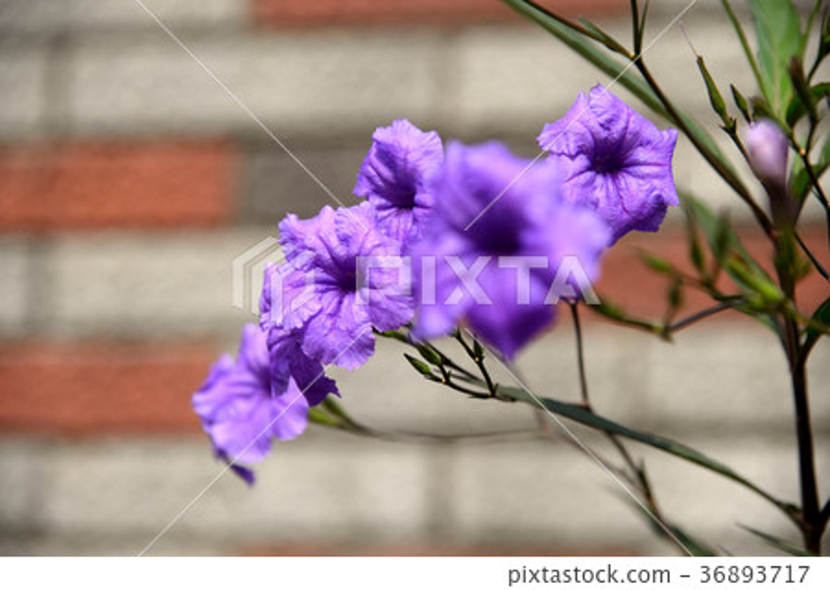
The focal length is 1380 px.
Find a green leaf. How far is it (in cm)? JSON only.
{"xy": [637, 437], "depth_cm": 37.1}
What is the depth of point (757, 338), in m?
0.756
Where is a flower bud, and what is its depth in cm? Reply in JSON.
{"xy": [768, 152], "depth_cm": 33.0}
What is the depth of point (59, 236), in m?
0.822
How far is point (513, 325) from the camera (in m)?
0.285
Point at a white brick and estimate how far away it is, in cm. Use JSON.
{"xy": [231, 507], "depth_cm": 80.8}
